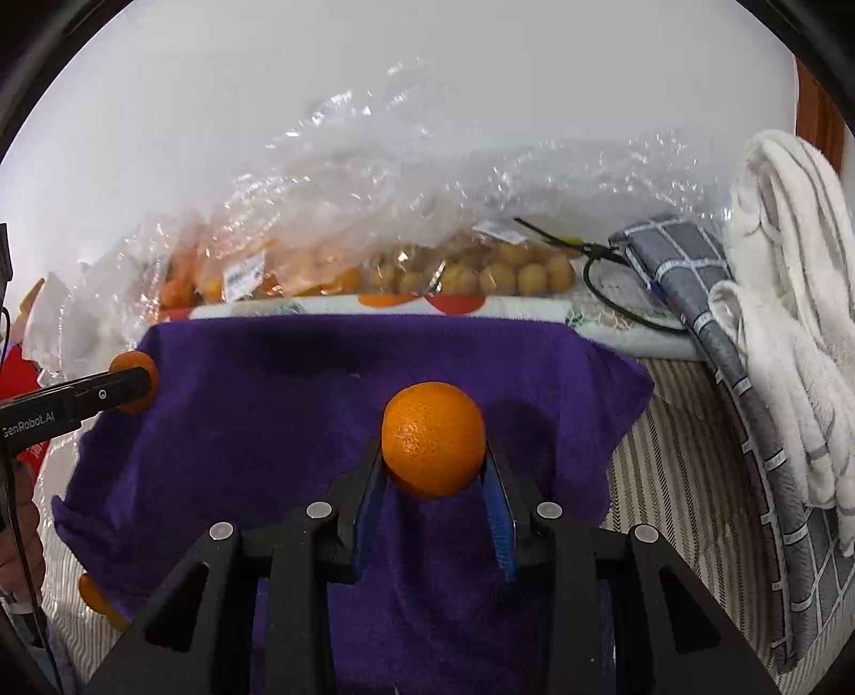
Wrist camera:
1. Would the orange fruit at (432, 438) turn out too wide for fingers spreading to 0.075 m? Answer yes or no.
no
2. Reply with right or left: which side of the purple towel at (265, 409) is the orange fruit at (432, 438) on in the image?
right
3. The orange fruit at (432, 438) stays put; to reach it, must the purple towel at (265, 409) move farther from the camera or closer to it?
closer
